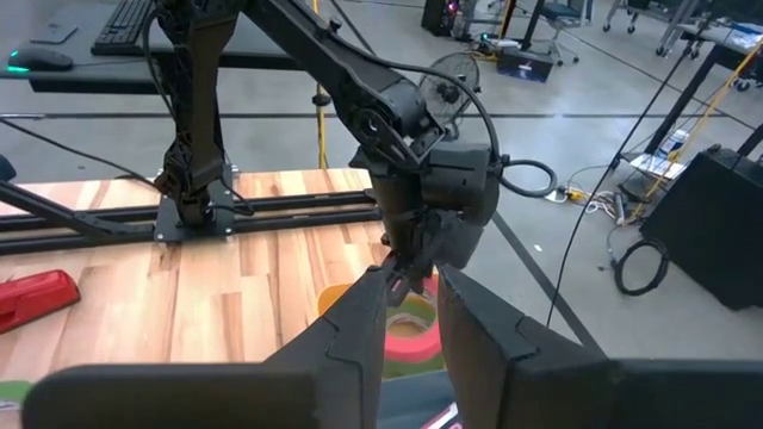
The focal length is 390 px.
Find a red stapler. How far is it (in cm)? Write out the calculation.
Location: (36, 296)
Endpoints: (25, 278), (41, 316)
Apparent size = √((41 − 25)² + (316 − 278)²) = 41 px
Physical size ≈ 5.4 cm
Distance from the camera = focal length × physical size ÷ apparent size = 390 × 5.4 ÷ 41 = 51.4 cm
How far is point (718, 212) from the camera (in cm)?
187.9
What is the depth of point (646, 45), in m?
5.740
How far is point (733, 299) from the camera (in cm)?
190.5
